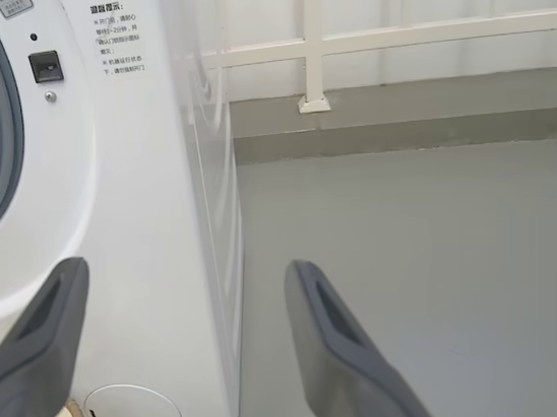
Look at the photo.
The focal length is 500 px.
what is distance of the spot at (195,83) to the camera
Measure in inches. Reply in plain English. -> The camera is 16.1 in from the spot at (195,83).
Distance of the spot at (435,334) relative to the spot at (476,307) in inches? Reply in plain English. -> roughly 3.1 in
How far away from the viewer does the spot at (476,307) sit in inches? Reply in plain English. -> I'd say 29.8 in.
quick q: the spot at (435,334) farther from cam than the spot at (355,103)? (yes/no) -> no
camera distance: the spot at (483,137) less than the spot at (253,270)? (yes/no) -> no
Distance from camera to the spot at (408,138): does it exceed 20 in? (yes/no) -> yes
How far off is the spot at (355,103) from the spot at (483,137) in inches? Reply in plain English. -> It comes to 10.7 in.
